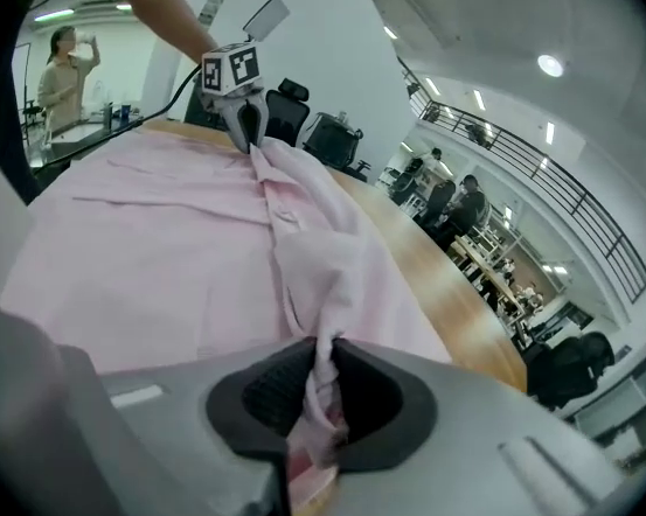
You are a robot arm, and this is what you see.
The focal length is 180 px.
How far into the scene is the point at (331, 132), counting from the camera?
6 ft
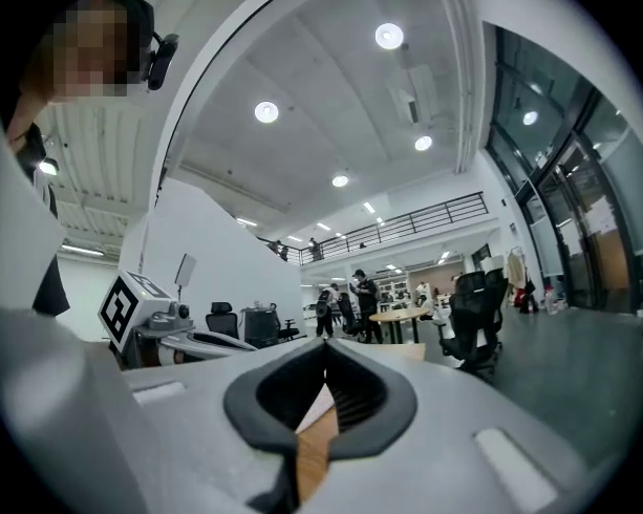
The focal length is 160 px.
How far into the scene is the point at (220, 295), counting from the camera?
9 ft
